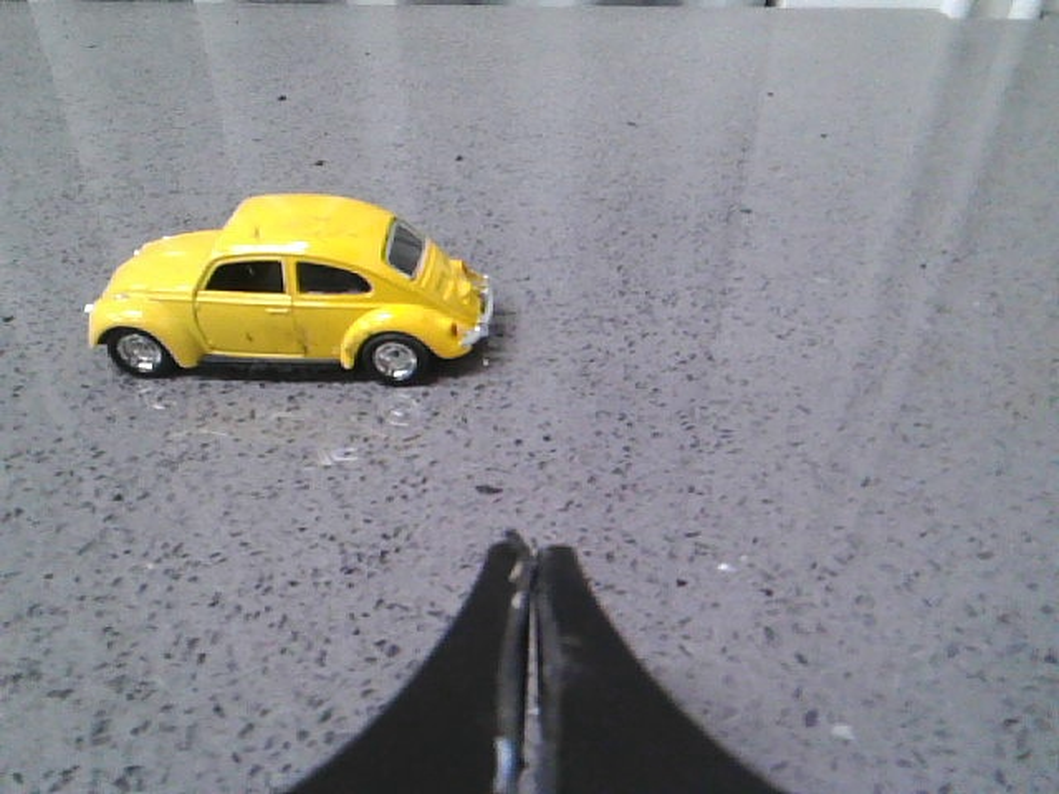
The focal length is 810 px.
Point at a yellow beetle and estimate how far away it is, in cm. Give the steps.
Location: (306, 277)
Edges: (109, 281), (492, 294)
Apparent span = sqrt((492 - 109)**2 + (294 - 281)**2) = 383 px
Actual span ~ 10.8 cm
Depth = focal length * actual span / apparent span = 810 * 10.8 / 383 = 22.8 cm
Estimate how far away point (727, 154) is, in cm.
36.9
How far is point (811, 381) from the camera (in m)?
0.23
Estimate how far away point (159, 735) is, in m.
0.15
